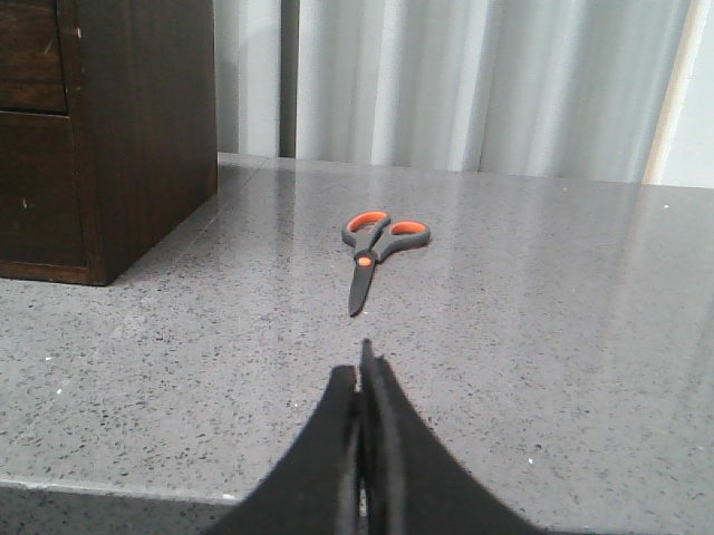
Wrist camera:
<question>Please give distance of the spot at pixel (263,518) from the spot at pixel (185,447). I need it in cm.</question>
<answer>19.6 centimeters or so.</answer>
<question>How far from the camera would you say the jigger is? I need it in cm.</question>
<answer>I'd need a view that shows the jigger, and this one doesn't.</answer>
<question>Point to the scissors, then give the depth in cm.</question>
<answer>(370,251), 45.8 centimeters</answer>
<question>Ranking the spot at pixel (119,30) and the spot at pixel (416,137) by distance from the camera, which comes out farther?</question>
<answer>The spot at pixel (416,137), I'd say.</answer>
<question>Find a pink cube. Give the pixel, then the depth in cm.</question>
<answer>This image doesn't seem to have a pink cube in it.</answer>
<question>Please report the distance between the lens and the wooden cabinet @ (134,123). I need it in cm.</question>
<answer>Somewhere near 39.2 centimeters.</answer>
